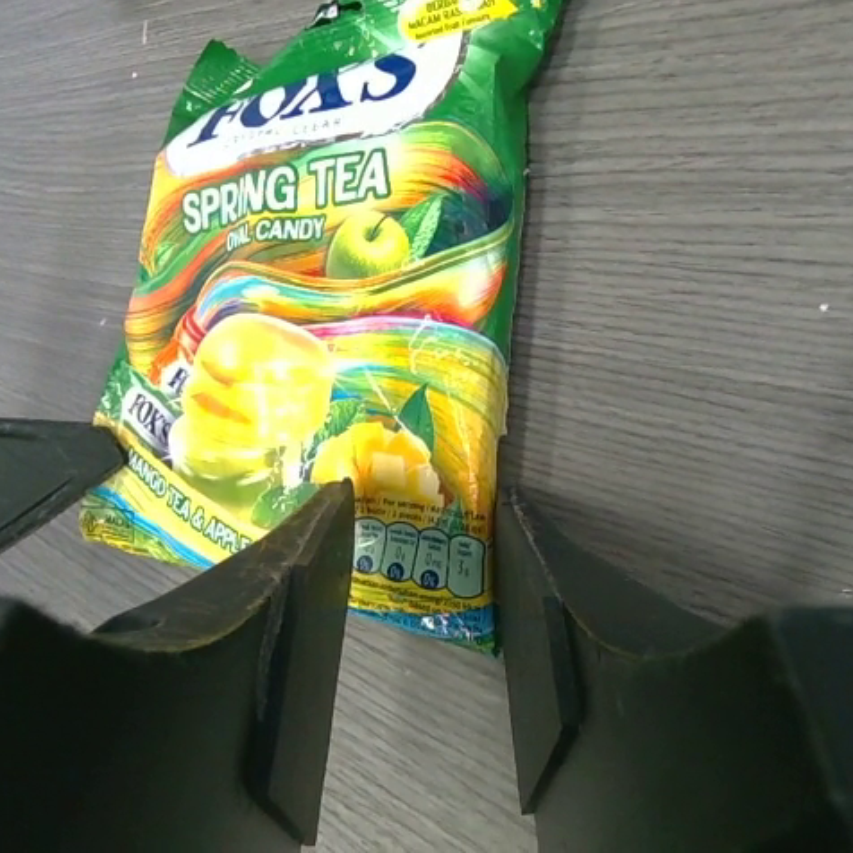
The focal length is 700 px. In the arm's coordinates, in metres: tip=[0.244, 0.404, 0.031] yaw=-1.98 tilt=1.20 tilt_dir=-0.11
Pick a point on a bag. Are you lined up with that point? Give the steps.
Bag: at (316, 332)
Spot straight below the gripper: (419, 506)
Error right in the image ≈ -0.020 m
Error up in the image ≈ 0.039 m
Image right, in the arm's axes = (cos(yaw), sin(yaw)) = (cos(-1.98), sin(-1.98)) = (-0.398, -0.917)
Image up, in the arm's axes = (-sin(yaw), cos(yaw)) = (0.917, -0.398)
Move = error right * image right + error up * image up = -0.020 * (-0.398, -0.917) + 0.039 * (0.917, -0.398) = (0.044, 0.003) m
New position = tip + move = (0.244, 0.404) + (0.044, 0.003) = (0.288, 0.407) m
Distance to move = sqrt(0.044^2 + 0.003^2) = 0.044 m
Lined up (within 0.02 m)? 0.044 >= 0.02, so no
